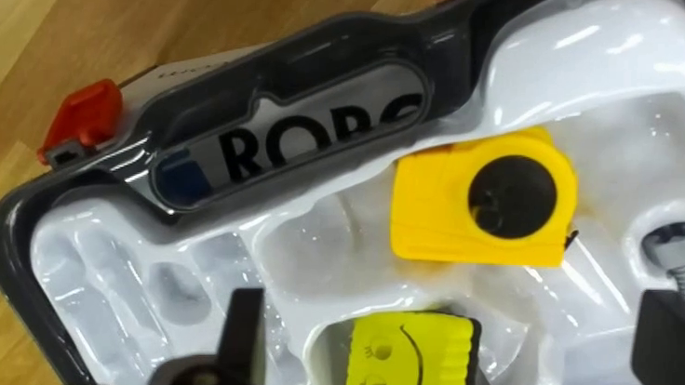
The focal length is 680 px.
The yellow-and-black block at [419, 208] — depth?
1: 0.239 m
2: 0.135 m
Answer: 1
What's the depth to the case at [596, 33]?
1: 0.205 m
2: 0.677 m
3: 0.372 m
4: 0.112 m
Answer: 1
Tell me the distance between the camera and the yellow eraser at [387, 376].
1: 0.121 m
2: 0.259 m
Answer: 2
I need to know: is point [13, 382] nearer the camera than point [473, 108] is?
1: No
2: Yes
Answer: 1
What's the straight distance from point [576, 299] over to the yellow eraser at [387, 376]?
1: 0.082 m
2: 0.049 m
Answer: 1
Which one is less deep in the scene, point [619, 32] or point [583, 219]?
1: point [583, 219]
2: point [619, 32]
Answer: 2
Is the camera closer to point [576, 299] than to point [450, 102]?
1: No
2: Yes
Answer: 1
